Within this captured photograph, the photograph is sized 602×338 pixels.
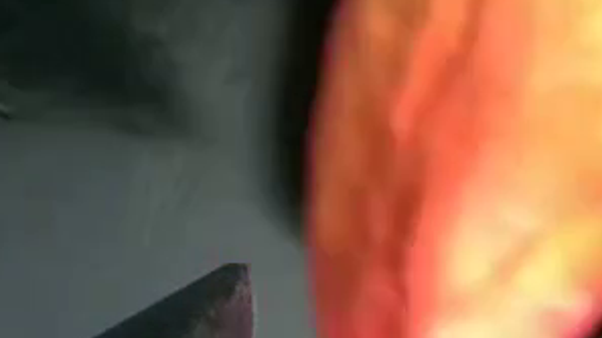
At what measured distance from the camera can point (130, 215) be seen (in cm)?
14.7

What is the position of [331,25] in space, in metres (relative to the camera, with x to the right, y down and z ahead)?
(0.007, -0.029, 0.134)

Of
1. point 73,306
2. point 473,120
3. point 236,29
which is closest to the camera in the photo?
point 473,120

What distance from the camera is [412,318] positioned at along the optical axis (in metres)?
0.13

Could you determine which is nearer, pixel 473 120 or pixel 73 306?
pixel 473 120

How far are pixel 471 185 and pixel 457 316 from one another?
0.097 ft

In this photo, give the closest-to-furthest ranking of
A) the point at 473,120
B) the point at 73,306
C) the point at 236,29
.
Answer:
the point at 473,120
the point at 236,29
the point at 73,306

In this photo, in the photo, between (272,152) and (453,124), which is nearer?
(453,124)

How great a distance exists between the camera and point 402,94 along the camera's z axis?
114 mm

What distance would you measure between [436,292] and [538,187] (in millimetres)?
28

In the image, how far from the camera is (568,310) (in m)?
0.14

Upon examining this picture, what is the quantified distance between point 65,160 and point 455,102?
78mm

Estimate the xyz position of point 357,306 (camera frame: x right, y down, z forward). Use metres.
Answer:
(0.012, 0.028, 0.135)

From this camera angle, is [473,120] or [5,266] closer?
[473,120]

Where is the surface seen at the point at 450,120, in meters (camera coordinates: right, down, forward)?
(0.026, -0.008, 0.112)

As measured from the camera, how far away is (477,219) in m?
0.12

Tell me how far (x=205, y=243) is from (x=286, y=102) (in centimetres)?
3.8

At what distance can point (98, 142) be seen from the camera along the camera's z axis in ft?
0.45

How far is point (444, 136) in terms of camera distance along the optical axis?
0.11 m

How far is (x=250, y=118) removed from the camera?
0.463ft

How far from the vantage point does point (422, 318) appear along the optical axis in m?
0.13

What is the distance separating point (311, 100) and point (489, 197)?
0.146ft
